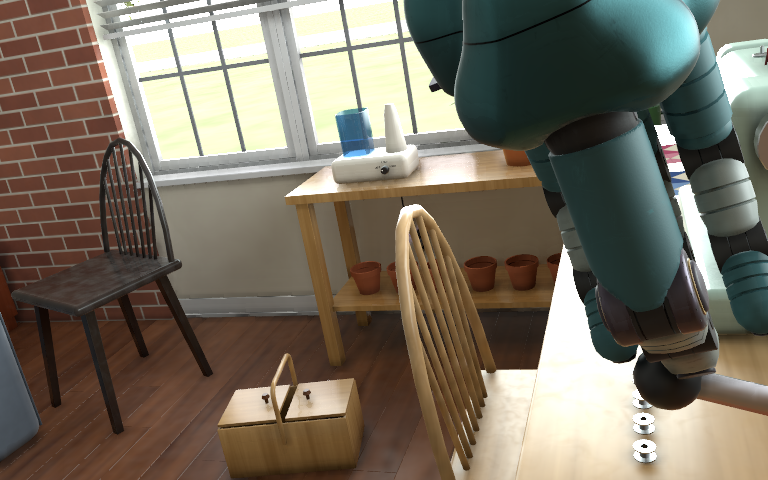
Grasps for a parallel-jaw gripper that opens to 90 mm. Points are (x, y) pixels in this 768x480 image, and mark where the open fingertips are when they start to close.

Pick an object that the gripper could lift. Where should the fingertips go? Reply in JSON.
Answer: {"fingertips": [[621, 453], [668, 455]]}

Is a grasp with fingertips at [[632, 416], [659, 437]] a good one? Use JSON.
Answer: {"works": true}

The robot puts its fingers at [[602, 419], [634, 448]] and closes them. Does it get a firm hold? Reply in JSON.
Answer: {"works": false, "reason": "misses"}

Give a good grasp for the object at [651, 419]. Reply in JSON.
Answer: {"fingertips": [[621, 426], [665, 427]]}

